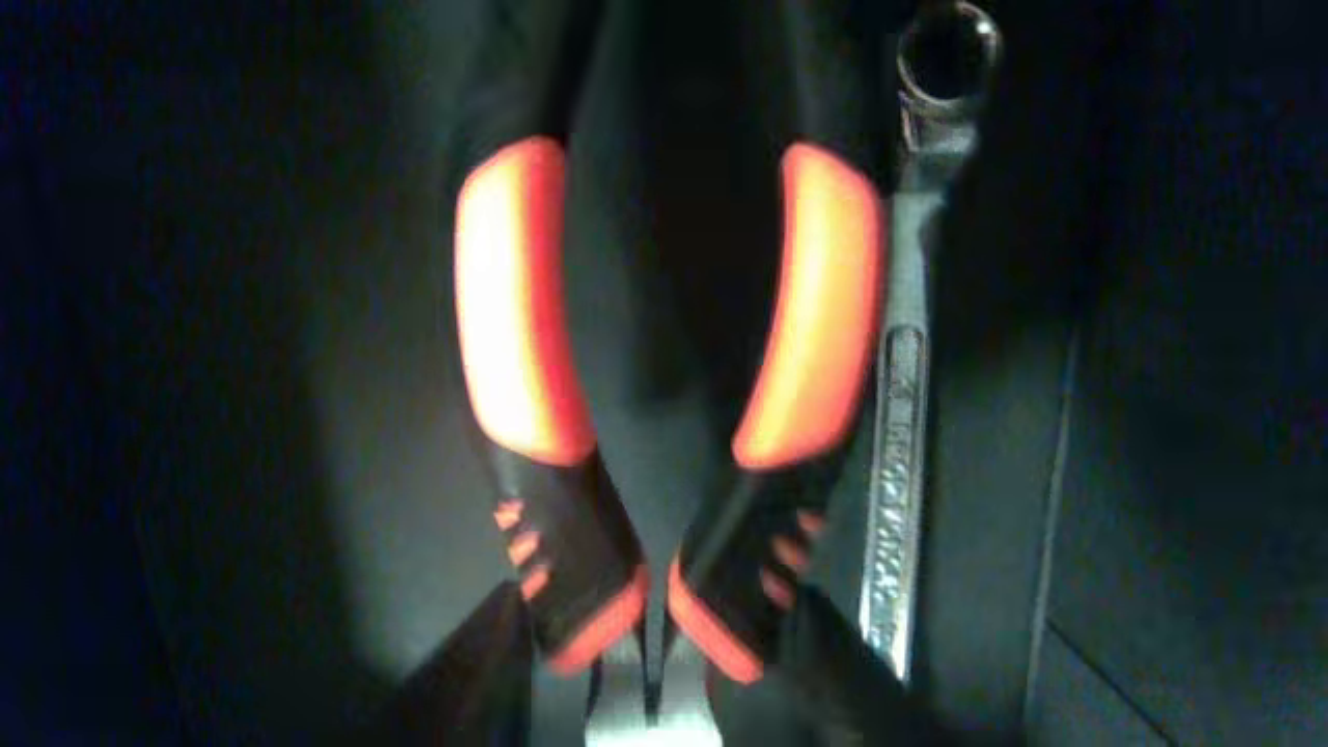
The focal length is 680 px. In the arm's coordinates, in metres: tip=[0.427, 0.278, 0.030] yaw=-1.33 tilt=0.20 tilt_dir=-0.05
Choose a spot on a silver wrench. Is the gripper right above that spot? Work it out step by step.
Silver wrench: at (905, 455)
Spot straight below the gripper: (647, 513)
Error right in the picture ~ 0.046 m
Error up in the picture ~ 0.014 m
Picture right, in the arm's axes = (cos(yaw), sin(yaw)) = (cos(-1.33), sin(-1.33)) = (0.238, -0.971)
Picture up, in the arm's axes = (-sin(yaw), cos(yaw)) = (0.971, 0.238)
Move = error right * picture right + error up * picture up = 0.046 * (0.238, -0.971) + 0.014 * (0.971, 0.238) = (0.025, -0.041) m
Target = tip + move = (0.427, 0.278) + (0.025, -0.041) = (0.452, 0.237) m
Length of the move = sqrt(0.025**2 + (-0.041)**2) = 0.048 m
Lined up (within 0.02 m)? 0.048 >= 0.02, so no
